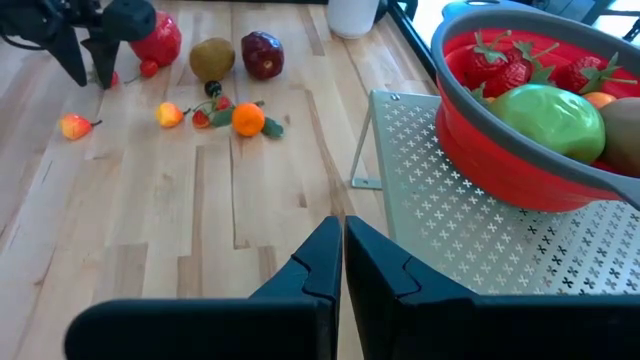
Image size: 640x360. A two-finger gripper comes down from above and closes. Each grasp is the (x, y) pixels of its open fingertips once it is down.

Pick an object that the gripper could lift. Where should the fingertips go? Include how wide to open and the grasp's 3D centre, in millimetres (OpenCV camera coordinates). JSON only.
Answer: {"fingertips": [[49, 148], [105, 114]], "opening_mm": 77, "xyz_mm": [-305, -63, 412]}

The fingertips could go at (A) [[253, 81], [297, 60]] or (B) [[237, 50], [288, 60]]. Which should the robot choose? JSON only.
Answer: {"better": "B", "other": "slips"}

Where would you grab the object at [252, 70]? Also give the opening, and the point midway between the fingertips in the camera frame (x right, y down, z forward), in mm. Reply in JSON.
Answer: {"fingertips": [[236, 62], [287, 53]], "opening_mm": 85, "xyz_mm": [-86, -192, 513]}

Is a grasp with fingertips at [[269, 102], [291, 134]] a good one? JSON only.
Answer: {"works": false, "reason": "misses"}

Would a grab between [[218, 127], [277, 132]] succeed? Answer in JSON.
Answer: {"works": true}

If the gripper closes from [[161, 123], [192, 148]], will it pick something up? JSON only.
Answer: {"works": false, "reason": "finger_hits_object"}

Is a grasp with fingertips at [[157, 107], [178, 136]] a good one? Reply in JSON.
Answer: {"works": true}

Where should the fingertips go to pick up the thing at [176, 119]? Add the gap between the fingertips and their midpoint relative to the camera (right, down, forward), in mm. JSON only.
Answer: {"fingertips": [[153, 110], [185, 131]], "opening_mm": 64, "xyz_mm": [-200, -80, 439]}

